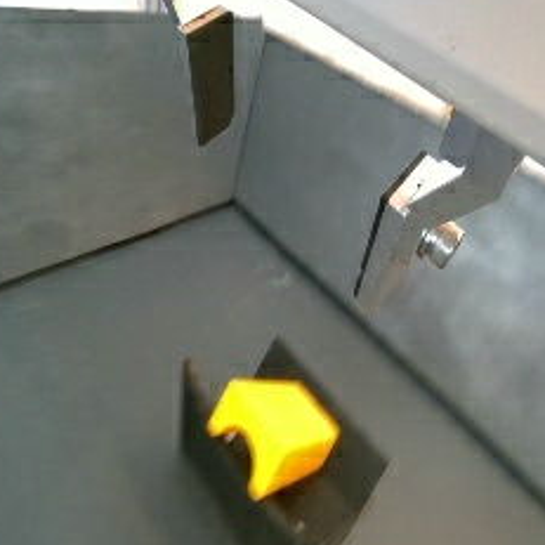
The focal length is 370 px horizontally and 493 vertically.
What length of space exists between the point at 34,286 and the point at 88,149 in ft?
0.418

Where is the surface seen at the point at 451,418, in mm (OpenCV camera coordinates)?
(176, 108, 367)

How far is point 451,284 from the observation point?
394 millimetres

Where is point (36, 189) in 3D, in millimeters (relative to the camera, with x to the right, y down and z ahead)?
(-245, -64, 371)

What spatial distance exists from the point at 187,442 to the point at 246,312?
0.147m

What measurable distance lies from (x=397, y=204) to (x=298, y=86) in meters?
0.476

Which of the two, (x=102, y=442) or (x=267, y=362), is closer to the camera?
(x=102, y=442)

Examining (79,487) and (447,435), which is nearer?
(79,487)

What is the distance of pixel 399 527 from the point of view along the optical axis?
28.7 cm

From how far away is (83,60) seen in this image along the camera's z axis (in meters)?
0.413

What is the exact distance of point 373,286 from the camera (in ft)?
0.405

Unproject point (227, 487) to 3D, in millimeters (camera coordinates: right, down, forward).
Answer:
(-30, 107, 243)

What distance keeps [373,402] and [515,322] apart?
150mm

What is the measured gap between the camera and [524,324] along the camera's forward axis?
36.1 cm

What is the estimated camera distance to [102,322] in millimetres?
354

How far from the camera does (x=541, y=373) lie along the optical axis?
0.346 meters

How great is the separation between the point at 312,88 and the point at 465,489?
411 millimetres

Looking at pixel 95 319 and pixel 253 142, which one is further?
pixel 253 142

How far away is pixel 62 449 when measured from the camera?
27.0cm

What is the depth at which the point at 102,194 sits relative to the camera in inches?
16.29

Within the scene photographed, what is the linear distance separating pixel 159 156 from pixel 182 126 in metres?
0.050

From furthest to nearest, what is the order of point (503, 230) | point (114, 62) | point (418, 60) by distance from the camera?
point (114, 62), point (503, 230), point (418, 60)

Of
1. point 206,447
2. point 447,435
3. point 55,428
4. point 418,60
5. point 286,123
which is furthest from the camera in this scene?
point 286,123
